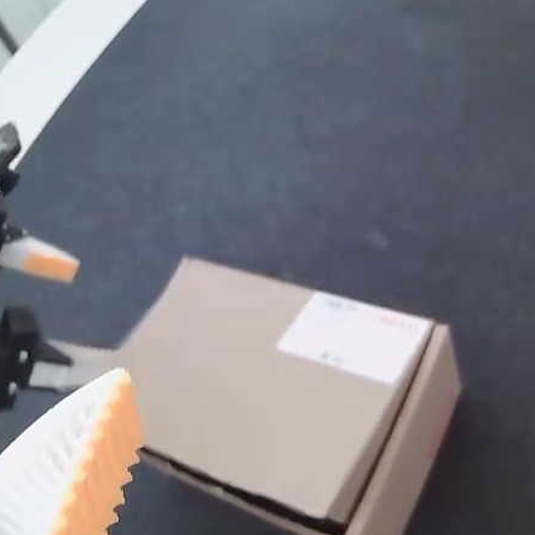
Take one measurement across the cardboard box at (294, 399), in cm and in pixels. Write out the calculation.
Physical size: about 20.0 cm
Opposite edges: (130, 336), (435, 454)
Size in the image = sqrt((435 - 130)^2 + (454 - 336)^2) = 327 px
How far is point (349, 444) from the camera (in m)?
0.318
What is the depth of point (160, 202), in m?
0.587
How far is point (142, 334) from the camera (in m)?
0.391
